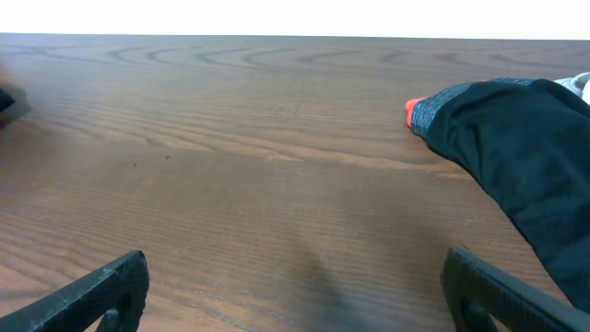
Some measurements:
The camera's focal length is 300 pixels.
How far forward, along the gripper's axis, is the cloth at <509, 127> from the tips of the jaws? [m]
Approx. 0.206 metres.
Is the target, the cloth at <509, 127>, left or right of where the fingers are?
Right for the cloth at <509, 127>.
